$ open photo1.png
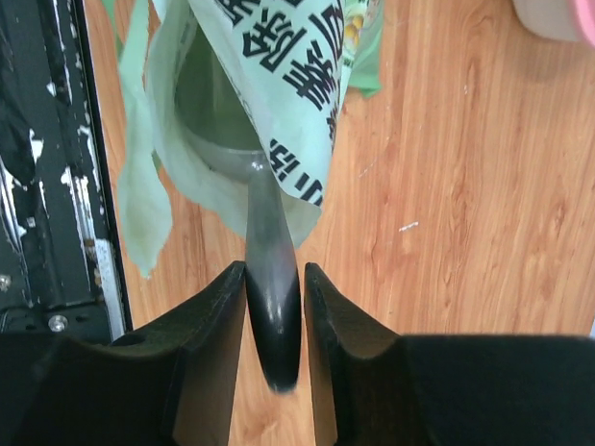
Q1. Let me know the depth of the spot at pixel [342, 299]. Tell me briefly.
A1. About 10.4 cm from the camera.

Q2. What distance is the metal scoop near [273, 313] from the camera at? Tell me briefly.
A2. 11.9 cm or so.

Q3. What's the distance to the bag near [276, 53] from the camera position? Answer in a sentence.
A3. It's roughly 15.3 cm from the lens.

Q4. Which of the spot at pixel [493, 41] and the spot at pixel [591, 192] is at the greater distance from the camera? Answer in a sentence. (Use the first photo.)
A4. The spot at pixel [591, 192] is further away.

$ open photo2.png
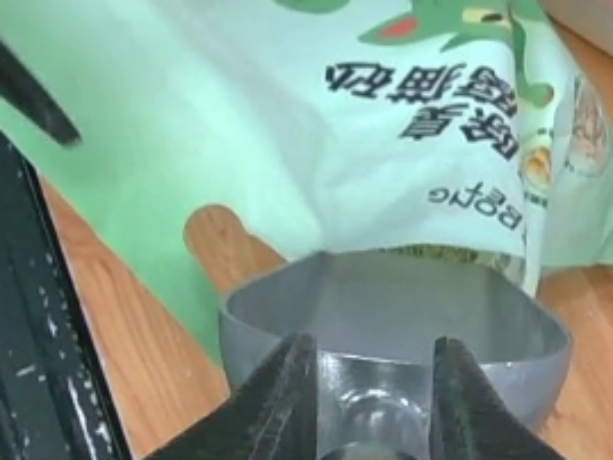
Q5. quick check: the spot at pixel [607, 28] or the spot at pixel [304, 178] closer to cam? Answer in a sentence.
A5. That's the spot at pixel [304, 178].

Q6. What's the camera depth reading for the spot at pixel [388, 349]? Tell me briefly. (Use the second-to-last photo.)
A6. 4.1 cm, roughly.

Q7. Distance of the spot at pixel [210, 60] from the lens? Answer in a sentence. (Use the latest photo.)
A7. It's 31.0 cm away.

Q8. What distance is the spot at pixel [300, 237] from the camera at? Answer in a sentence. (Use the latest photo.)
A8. It's 30.0 cm away.

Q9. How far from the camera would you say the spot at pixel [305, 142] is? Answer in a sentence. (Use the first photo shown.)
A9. It's roughly 15.1 cm from the lens.

